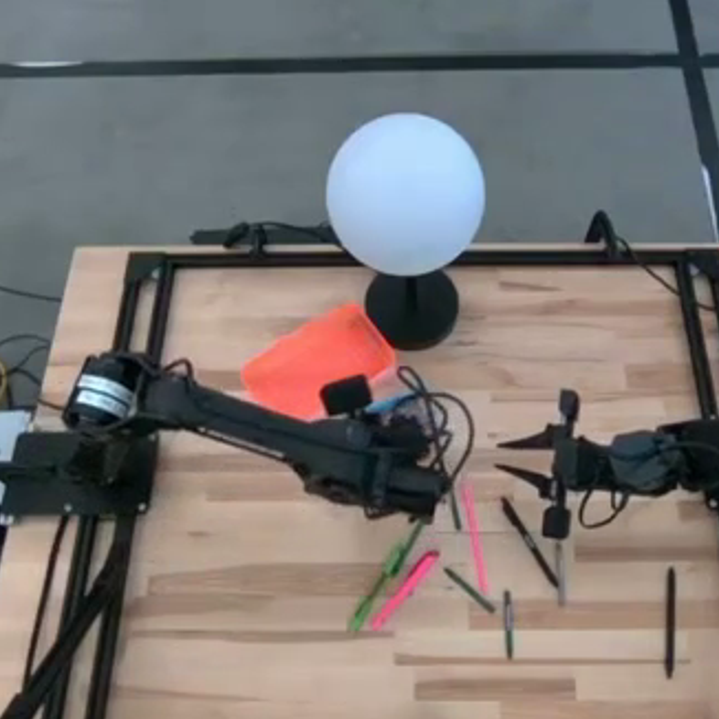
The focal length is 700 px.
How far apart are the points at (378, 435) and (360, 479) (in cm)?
6.2
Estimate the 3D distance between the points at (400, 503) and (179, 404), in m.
0.262
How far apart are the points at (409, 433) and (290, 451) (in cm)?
19.6
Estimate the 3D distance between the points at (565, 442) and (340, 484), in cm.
27.4
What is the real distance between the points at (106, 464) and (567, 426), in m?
0.584
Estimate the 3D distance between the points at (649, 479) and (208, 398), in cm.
46.8
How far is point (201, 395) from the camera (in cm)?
67.4
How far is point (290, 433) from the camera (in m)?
0.703
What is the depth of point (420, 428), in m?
0.858
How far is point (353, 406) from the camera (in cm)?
87.3
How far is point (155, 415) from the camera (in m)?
0.652
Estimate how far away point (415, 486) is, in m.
0.762
